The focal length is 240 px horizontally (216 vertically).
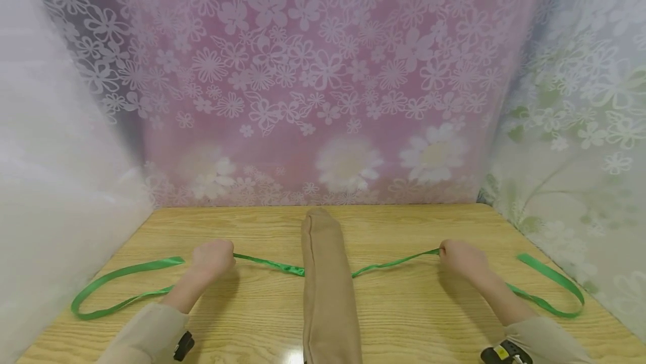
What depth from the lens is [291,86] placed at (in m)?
0.539

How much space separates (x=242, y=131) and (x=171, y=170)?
0.240 metres

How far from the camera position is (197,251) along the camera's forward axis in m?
0.437

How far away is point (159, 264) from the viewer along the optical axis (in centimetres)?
52.3

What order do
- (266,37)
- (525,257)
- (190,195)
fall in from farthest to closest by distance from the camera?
(190,195) → (525,257) → (266,37)

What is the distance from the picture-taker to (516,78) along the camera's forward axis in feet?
1.924

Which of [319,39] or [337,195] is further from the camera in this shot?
[337,195]

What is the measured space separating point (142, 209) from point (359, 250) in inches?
22.75

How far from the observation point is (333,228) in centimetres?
56.6

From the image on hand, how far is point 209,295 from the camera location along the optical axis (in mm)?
469

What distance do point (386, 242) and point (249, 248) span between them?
33.4cm

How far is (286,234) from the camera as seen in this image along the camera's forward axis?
2.018 feet

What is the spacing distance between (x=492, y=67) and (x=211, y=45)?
1.913ft

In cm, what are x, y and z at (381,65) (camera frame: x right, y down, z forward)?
(13.9, -27.7, 51.8)

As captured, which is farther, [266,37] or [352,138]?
[352,138]

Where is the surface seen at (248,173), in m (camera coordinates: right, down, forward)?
(-0.184, -0.027, 0.651)

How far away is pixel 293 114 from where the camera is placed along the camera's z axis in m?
0.565

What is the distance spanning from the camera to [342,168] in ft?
2.155

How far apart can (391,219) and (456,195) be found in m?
0.212

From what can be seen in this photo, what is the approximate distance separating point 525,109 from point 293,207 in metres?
0.664

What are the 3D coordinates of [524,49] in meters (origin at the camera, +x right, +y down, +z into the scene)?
(0.469, -0.333, 0.547)

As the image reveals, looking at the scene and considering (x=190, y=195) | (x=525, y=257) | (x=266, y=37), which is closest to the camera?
(x=266, y=37)
